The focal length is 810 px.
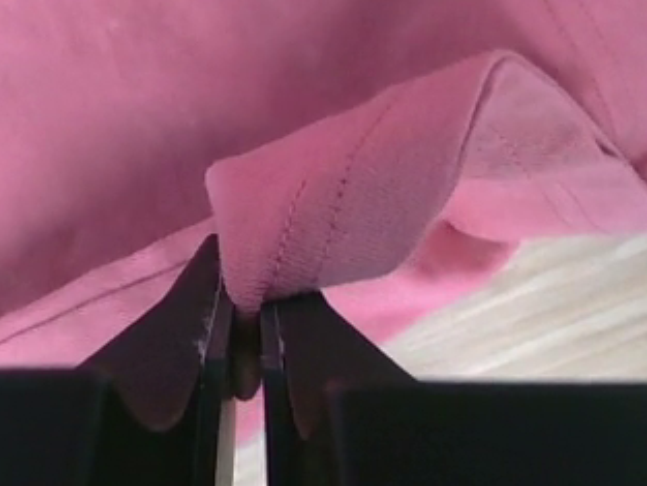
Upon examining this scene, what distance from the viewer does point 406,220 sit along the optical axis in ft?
0.415

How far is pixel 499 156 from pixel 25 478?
6.01 inches

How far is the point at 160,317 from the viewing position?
0.101 metres

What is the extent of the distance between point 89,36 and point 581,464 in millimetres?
192

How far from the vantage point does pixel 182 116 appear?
0.688 ft

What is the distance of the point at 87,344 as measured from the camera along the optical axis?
0.252 m

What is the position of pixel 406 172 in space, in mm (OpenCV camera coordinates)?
(13, -11, 126)

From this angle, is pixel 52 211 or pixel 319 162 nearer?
pixel 319 162

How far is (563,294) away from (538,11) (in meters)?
0.079

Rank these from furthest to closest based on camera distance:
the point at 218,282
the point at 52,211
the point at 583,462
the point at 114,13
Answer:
the point at 52,211 > the point at 114,13 > the point at 218,282 > the point at 583,462

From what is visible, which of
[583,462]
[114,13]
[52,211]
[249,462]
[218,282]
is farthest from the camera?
[249,462]

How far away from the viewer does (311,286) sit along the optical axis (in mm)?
116

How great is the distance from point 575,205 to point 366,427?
0.519ft

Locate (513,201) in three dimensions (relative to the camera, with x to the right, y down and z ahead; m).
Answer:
(0.043, -0.010, 0.190)

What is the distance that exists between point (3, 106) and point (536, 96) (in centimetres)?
14.4

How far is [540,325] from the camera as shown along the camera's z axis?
0.227 metres

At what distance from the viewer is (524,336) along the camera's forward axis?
0.230 metres

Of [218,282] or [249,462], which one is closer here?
[218,282]

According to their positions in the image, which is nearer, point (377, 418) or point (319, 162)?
point (377, 418)

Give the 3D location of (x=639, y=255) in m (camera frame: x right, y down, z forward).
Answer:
(0.078, 0.003, 0.208)

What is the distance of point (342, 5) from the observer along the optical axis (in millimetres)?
184

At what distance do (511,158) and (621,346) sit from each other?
0.247ft

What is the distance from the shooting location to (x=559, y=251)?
0.695ft
